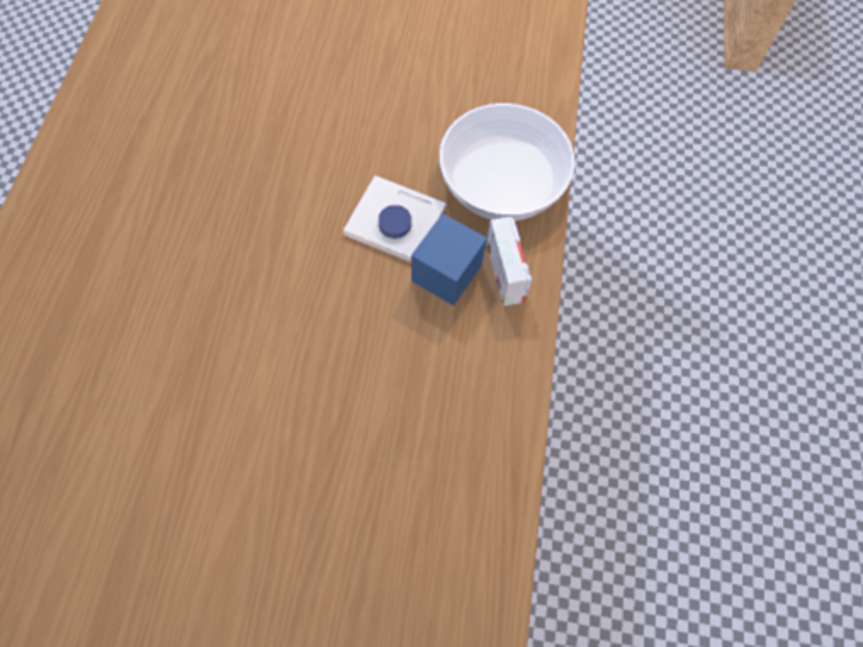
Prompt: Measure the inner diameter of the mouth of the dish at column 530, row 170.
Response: Around 133 mm.

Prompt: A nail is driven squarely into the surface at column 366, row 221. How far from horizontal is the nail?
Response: Around 90 deg.

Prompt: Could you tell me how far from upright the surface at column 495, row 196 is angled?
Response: Around 90 deg.

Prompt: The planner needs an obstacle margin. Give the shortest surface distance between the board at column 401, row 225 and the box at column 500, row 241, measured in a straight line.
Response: Around 56 mm.

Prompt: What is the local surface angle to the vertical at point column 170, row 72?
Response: Around 90 deg.

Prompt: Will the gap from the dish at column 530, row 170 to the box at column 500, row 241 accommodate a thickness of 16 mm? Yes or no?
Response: No.

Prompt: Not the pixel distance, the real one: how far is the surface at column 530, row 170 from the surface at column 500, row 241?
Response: Around 132 mm.

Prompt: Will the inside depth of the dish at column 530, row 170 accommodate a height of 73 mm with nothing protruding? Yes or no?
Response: No.

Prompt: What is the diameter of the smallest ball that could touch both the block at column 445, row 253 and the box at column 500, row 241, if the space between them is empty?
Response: Around 9 mm.

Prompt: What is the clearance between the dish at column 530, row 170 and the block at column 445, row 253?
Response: Around 33 mm.

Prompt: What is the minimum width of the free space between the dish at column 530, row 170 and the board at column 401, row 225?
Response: Around 12 mm.

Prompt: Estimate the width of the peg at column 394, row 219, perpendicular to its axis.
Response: Around 35 mm.

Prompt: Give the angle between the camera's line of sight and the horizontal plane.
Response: Around 67 deg.

